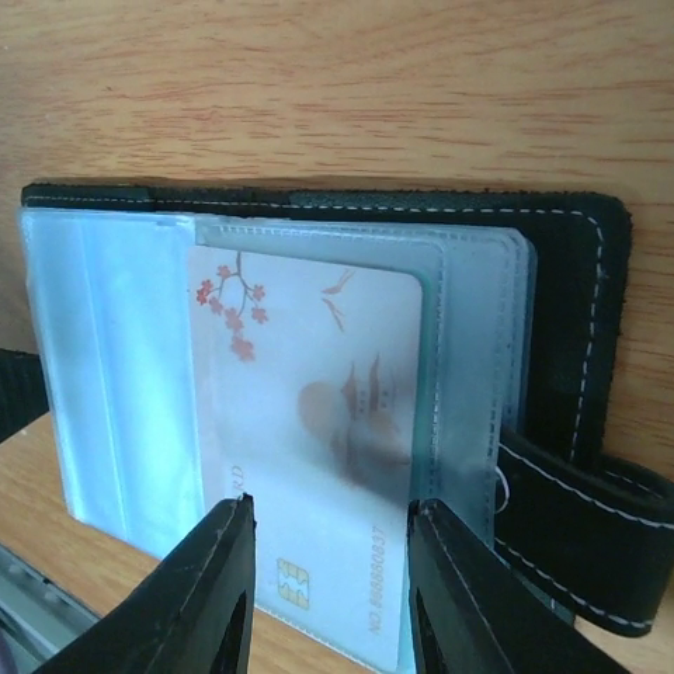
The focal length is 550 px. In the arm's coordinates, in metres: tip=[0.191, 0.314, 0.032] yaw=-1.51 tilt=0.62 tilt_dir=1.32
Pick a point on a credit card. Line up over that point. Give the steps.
Credit card: pixel (304, 379)
Going straight down, the gripper lands at: (370, 493)
Offset right in the picture: about -0.015 m
Offset up in the picture: about 0.020 m
Picture right, in the arm's axes = (cos(yaw), sin(yaw)) = (cos(-1.51), sin(-1.51)) = (0.061, -0.998)
Picture up, in the arm's axes = (-sin(yaw), cos(yaw)) = (0.998, 0.061)
Move = offset right * picture right + offset up * picture up = -0.015 * (0.061, -0.998) + 0.020 * (0.998, 0.061) = (0.019, 0.016) m
Goal = tip + move = (0.191, 0.314) + (0.019, 0.016) = (0.210, 0.330) m
Distance to move = sqrt(0.019^2 + 0.016^2) = 0.025 m
Lined up to begin with (within 0.02 m)? 0.025 >= 0.02, so no
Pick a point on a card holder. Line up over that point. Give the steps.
Card holder: pixel (570, 281)
Going straight down, the gripper lands at: (370, 493)
Offset right in the picture: about 0.031 m
Offset up in the picture: about 0.043 m
Picture right, in the arm's axes = (cos(yaw), sin(yaw)) = (cos(-1.51), sin(-1.51)) = (0.061, -0.998)
Picture up, in the arm's axes = (-sin(yaw), cos(yaw)) = (0.998, 0.061)
Move = offset right * picture right + offset up * picture up = 0.031 * (0.061, -0.998) + 0.043 * (0.998, 0.061) = (0.045, -0.028) m
Goal = tip + move = (0.191, 0.314) + (0.045, -0.028) = (0.236, 0.286) m
Distance to move = sqrt(0.045^2 + (-0.028)^2) = 0.053 m
Lined up to begin with (within 0.02 m)? 0.053 >= 0.02, so no
